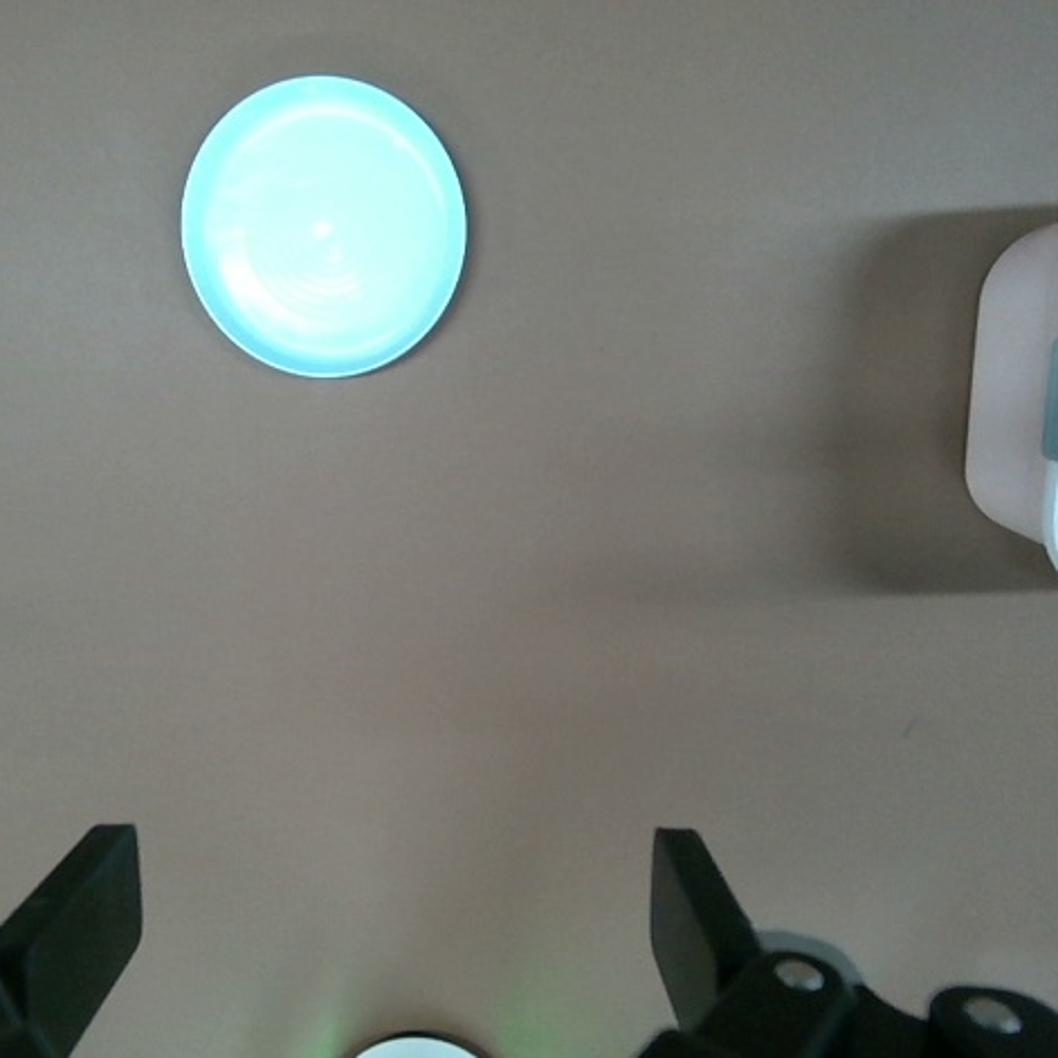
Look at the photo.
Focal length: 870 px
### the blue plate, width
18.5 cm.

